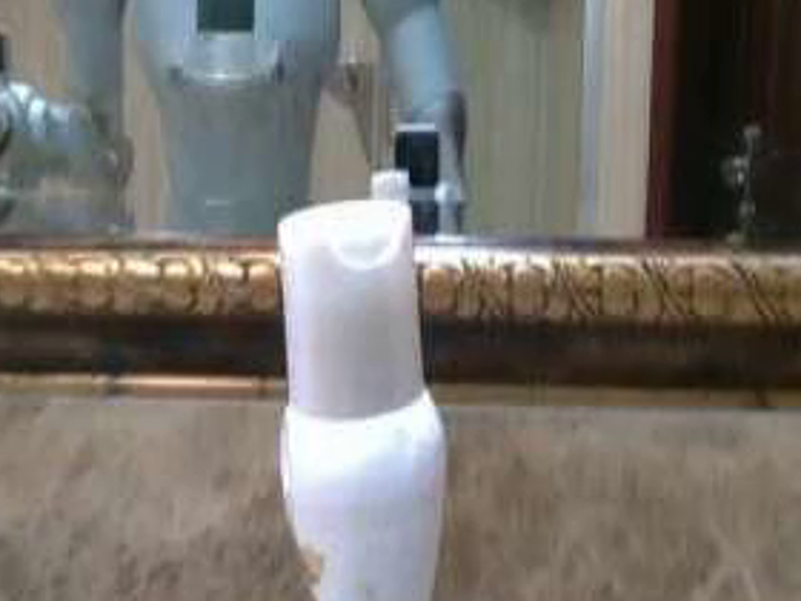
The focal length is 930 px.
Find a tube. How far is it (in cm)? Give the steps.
Location: (359, 453)
Opposite edges: (284, 484), (444, 482)
Span in the image = sqrt((444 - 284)**2 + (484 - 482)**2) = 160 px
Physical span ~ 3.4 cm
Distance from the camera = focal length * physical span / span in the image = 930 * 3.4 / 160 = 19.8 cm
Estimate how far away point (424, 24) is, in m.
1.200
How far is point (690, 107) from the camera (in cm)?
140.3
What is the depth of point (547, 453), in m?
0.427
